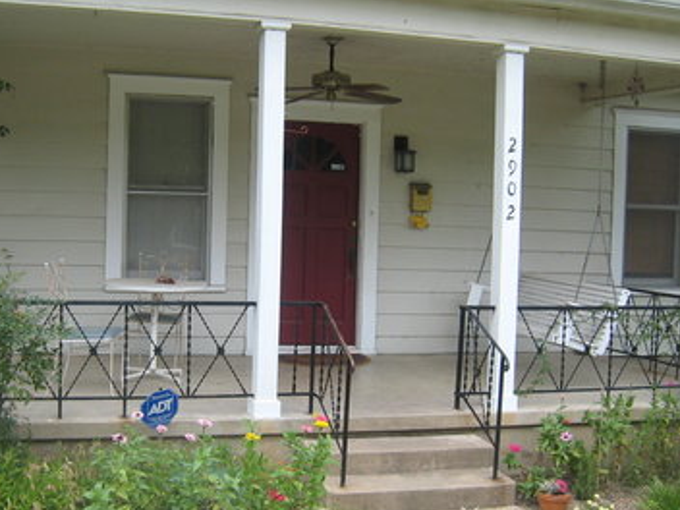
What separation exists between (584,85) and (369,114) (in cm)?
212

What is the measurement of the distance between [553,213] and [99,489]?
569 centimetres

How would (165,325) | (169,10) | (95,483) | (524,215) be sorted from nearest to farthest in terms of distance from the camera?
(95,483) < (169,10) < (165,325) < (524,215)

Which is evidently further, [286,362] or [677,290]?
[677,290]

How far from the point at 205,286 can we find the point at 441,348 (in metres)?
2.26

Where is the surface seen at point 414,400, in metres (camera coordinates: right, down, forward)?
(0.50, 0.98, 6.31)

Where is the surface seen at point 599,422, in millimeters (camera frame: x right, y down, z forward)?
(1596, 1032, 5869)

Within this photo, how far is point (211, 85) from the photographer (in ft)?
24.8

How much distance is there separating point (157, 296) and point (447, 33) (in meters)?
2.81

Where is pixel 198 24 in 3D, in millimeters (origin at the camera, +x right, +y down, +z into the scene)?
(-914, -1479, 6023)

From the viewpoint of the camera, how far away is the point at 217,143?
758 centimetres

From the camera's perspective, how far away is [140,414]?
5293mm

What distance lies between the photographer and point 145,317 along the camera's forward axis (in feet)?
21.5

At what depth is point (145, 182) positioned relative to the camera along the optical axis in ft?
24.8

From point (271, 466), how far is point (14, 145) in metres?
3.56

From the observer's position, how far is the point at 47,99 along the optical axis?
7222 millimetres

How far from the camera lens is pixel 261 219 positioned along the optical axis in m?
5.49

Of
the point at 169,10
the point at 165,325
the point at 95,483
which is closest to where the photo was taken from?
the point at 95,483

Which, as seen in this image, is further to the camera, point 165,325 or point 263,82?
point 165,325

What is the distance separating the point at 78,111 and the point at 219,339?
2134 mm

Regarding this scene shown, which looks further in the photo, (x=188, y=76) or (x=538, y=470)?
(x=188, y=76)

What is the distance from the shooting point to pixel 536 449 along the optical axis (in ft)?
20.0

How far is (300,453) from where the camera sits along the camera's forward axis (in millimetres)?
4548
